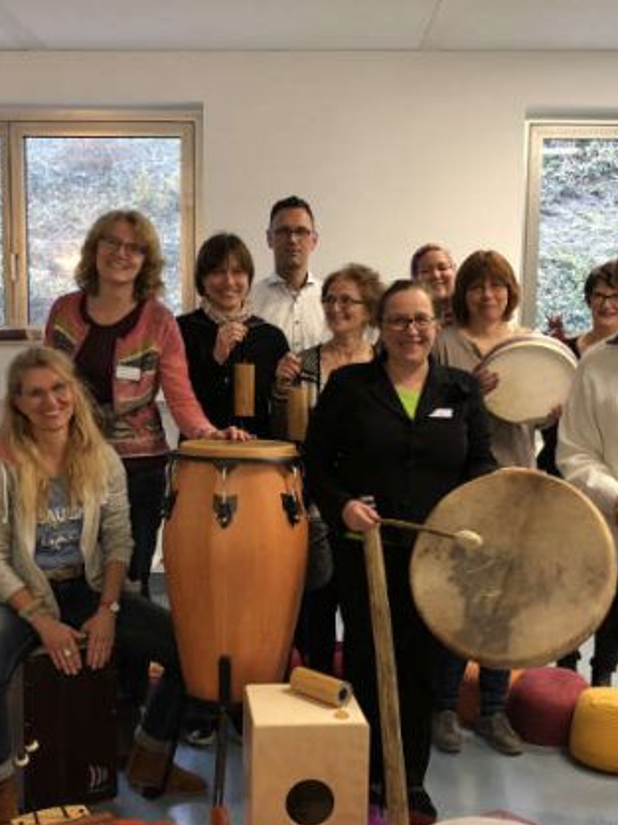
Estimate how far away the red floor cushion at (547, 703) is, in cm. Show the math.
Endpoints: (548, 666), (547, 747)
Physical span ≈ 25.0 cm
Span in pixels = √((548 - 547)² + (747 - 666)²) = 81 px
Focal length ≈ 1060 px
Distance from the camera = focal length × physical span / span in pixels = 1060 × 25.0 / 81 = 327.2 cm
